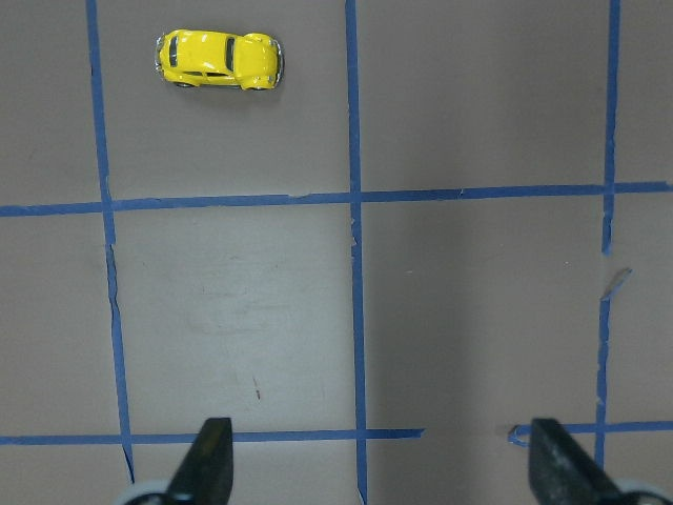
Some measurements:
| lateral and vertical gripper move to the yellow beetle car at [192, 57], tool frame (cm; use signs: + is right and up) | [-14.1, 20.1] |
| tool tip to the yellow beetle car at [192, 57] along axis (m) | 0.289 |
